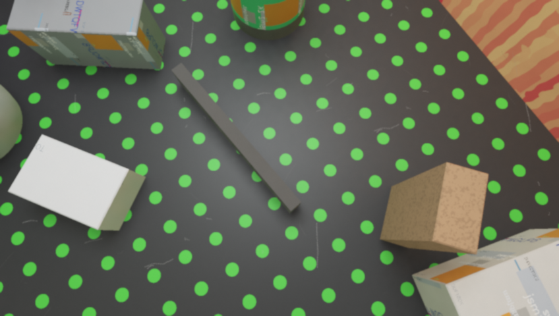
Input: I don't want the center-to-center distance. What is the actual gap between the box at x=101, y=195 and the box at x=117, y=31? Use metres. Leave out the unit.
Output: 0.074
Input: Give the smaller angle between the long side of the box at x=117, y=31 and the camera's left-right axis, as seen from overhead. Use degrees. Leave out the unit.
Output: 3
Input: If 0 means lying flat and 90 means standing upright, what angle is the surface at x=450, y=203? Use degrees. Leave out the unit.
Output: 0
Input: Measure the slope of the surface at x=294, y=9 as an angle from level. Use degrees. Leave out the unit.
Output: 90
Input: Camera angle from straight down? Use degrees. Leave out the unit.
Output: 14
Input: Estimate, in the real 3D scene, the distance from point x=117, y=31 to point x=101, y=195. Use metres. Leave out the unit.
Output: 0.120
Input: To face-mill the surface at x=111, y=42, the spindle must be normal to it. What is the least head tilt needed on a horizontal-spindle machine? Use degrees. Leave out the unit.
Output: 0
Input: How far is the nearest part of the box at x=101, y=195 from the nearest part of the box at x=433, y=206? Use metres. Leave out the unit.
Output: 0.192
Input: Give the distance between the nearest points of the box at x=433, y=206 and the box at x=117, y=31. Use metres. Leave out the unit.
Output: 0.221
